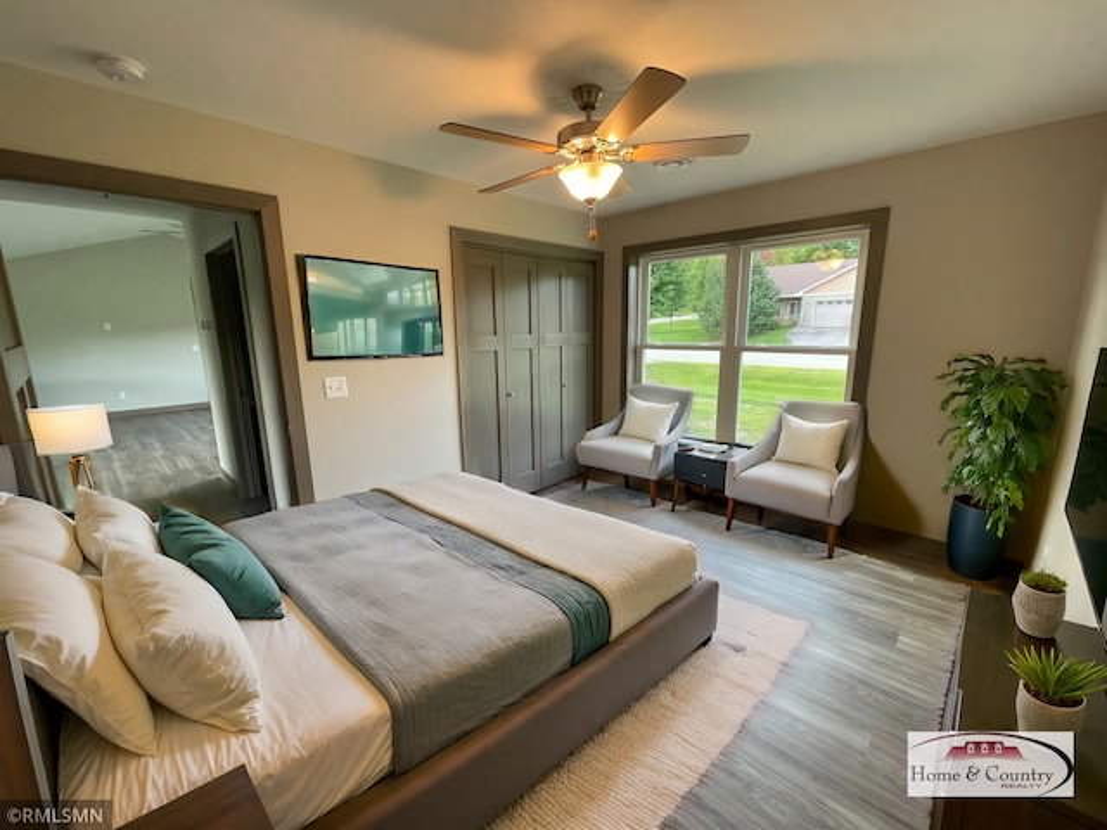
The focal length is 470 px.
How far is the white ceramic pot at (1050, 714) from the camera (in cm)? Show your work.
Edges: (1014, 706), (1086, 706)
Real span ~ 15.1 cm
Apparent span = 1086 - 1014 = 72 px
Depth = focal length * real span / apparent span = 470 * 15.1 / 72 = 98.6 cm
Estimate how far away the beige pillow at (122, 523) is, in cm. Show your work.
Edges: (74, 527), (156, 527)
Real span ~ 26.8 cm
Apparent span = 156 - 74 = 82 px
Depth = focal length * real span / apparent span = 470 * 26.8 / 82 = 153.6 cm
